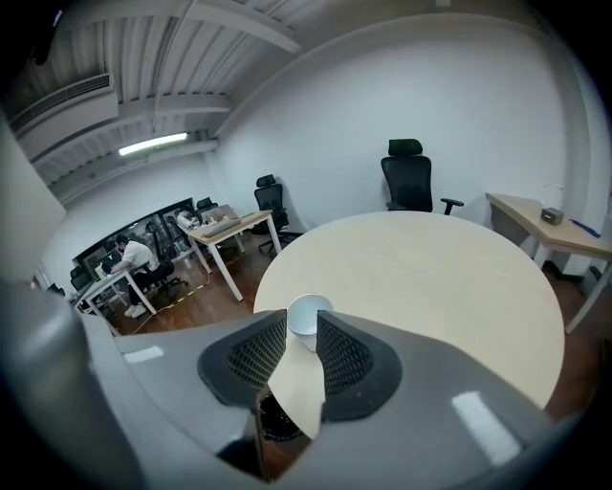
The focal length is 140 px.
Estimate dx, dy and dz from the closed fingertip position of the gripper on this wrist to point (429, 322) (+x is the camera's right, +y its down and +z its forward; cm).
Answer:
(23.7, 9.7, 8.7)

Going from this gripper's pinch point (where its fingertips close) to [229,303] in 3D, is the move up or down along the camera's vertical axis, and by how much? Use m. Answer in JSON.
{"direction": "down", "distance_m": 0.584}

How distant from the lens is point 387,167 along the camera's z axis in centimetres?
105.3

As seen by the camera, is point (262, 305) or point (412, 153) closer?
point (262, 305)

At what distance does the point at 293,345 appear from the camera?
0.229 metres

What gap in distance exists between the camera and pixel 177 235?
2812mm

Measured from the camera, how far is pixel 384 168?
41.99 inches

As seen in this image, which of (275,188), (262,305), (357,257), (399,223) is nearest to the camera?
(262,305)

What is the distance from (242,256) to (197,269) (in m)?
0.866

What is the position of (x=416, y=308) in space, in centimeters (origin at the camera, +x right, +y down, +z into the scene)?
(22.2, 13.6, 22.8)

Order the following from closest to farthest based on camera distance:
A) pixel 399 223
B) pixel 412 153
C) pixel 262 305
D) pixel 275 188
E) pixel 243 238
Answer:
pixel 262 305
pixel 399 223
pixel 412 153
pixel 275 188
pixel 243 238

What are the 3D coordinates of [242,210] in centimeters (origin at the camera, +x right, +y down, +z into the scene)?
(-141.9, -69.6, 303.3)

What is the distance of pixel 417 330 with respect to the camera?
0.191m

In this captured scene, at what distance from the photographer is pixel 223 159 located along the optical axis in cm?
259.3

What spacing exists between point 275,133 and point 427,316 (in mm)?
2279

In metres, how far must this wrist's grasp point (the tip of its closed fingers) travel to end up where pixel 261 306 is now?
0.269

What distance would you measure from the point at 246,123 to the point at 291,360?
2830 mm

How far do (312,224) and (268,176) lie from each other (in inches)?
38.81

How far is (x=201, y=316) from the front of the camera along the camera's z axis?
115.0 cm

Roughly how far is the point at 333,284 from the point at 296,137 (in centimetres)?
185.0

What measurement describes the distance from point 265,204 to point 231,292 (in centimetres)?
135.7

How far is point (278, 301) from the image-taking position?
33.6 centimetres

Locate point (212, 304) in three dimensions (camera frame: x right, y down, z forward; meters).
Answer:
(-0.980, 0.677, 1.287)

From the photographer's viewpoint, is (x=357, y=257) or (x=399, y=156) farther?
(x=399, y=156)

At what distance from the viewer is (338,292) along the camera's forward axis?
32.5 cm

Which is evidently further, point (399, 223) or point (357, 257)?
point (399, 223)

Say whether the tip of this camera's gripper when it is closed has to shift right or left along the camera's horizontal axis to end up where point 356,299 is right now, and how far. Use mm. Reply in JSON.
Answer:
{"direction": "right", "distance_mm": 120}
